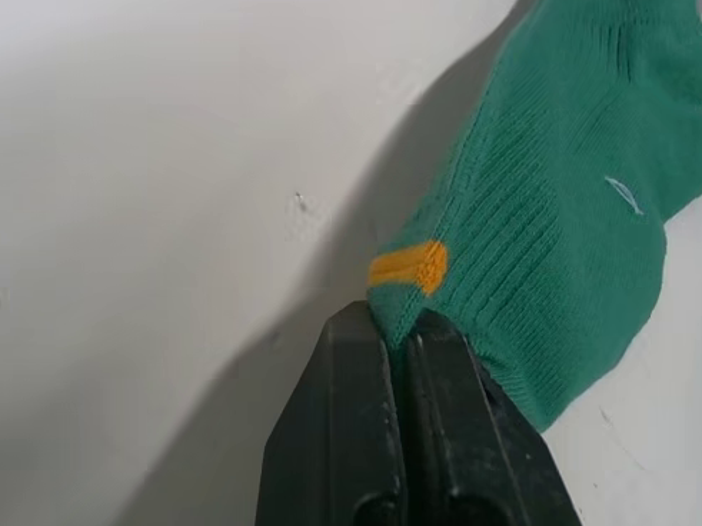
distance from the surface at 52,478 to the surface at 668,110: 0.199 m.
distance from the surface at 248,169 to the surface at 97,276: 0.039 m.
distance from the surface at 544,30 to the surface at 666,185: 0.062 m.
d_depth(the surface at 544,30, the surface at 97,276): 0.064 m.
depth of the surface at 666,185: 0.177 m.
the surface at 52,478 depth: 0.086 m.
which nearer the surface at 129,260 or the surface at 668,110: The surface at 129,260.
